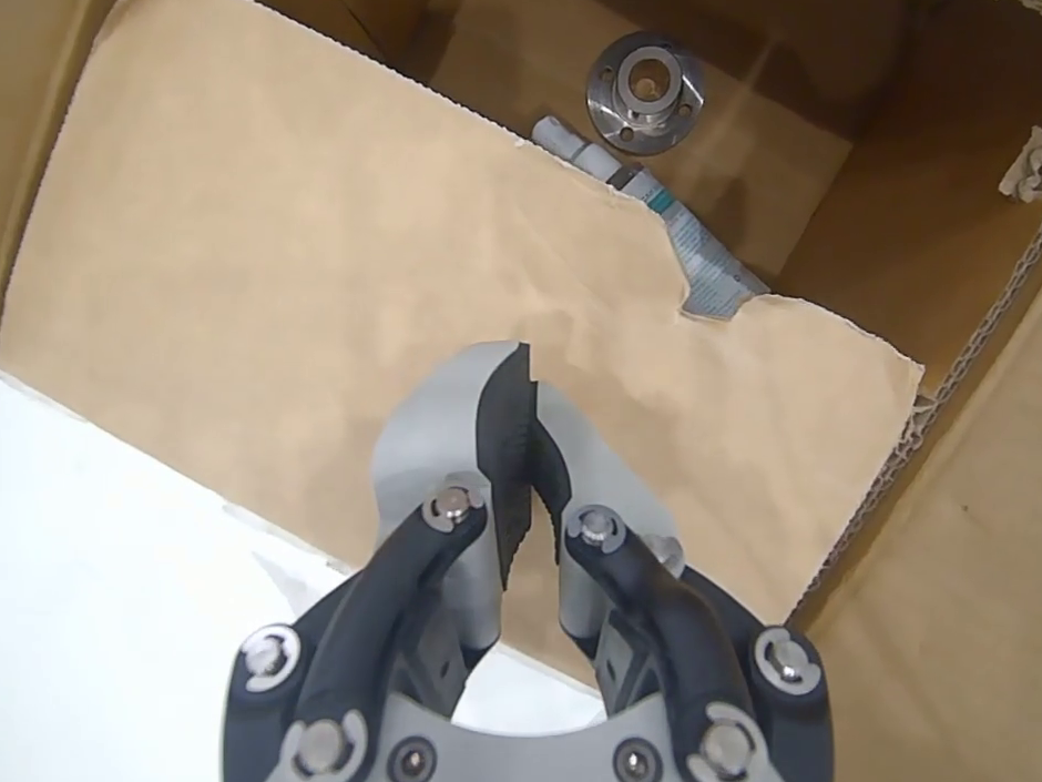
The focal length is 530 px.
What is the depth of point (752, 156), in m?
0.264
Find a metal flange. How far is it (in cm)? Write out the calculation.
Location: (645, 94)
Endpoints: (590, 72), (698, 119)
Span in the image = √((698 - 590)² + (119 - 72)²) = 118 px
Physical span ≈ 5.8 cm
Distance = focal length × physical span / span in the image = 530 × 5.8 / 118 = 26.1 cm
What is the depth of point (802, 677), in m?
0.071
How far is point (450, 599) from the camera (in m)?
0.088
